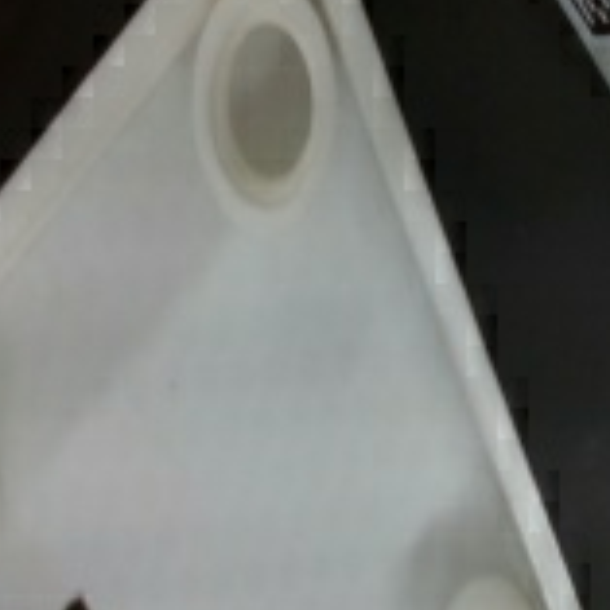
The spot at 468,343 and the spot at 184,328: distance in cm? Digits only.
7.7
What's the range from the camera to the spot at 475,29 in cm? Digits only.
16.4
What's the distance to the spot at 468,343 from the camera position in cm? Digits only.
14.4
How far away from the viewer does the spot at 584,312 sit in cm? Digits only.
17.3
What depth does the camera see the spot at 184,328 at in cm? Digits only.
17.2
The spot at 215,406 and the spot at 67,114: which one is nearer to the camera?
spot at 67,114
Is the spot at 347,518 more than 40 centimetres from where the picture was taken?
no
